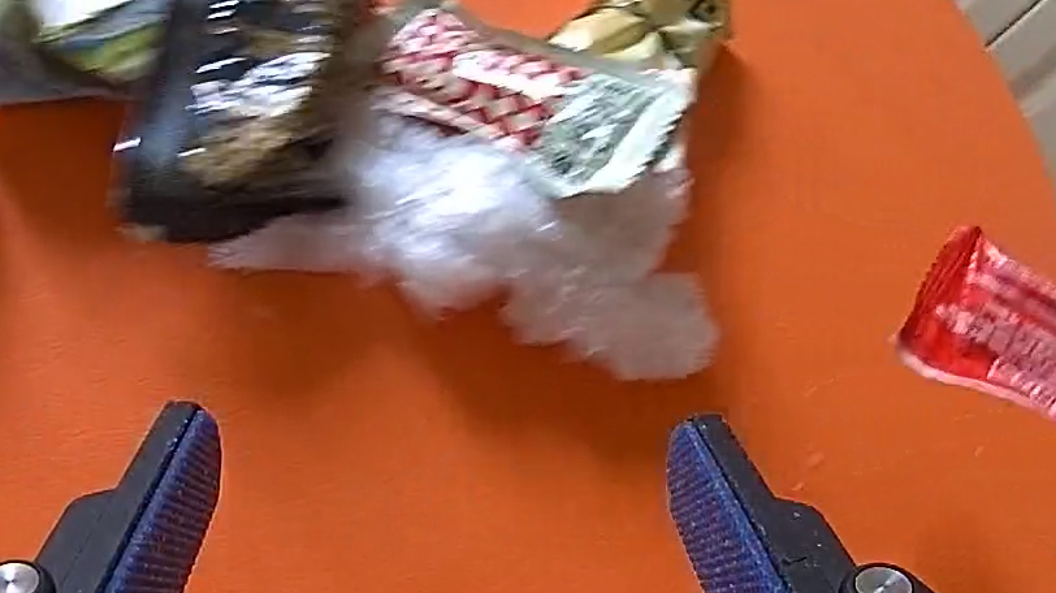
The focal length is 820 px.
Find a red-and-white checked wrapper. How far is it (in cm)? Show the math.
Pixel: (584, 122)
Edge pixels: (382, 54), (666, 148)
Size in pixels = sqrt((666 - 382)^2 + (148 - 54)^2) = 299 px
True size: about 7.5 cm
Depth = focal length * true size / size in pixels = 820 * 7.5 / 299 = 20.6 cm
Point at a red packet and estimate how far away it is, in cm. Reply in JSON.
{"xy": [990, 323], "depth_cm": 14.9}
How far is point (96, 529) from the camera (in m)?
0.09
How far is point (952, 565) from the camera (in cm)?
23.4
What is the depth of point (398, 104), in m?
0.20
